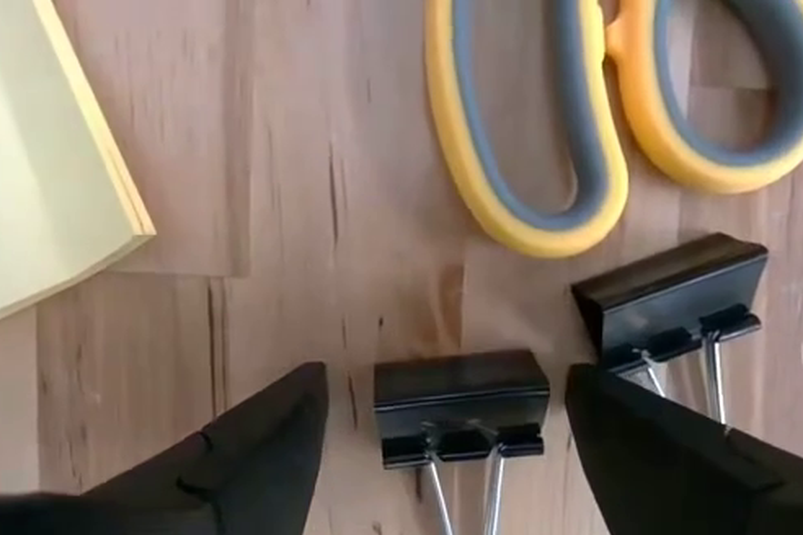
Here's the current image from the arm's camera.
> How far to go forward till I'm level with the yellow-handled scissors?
0.6 inches
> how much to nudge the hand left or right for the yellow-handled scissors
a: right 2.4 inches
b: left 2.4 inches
a
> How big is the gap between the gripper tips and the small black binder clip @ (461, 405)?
0.4 inches
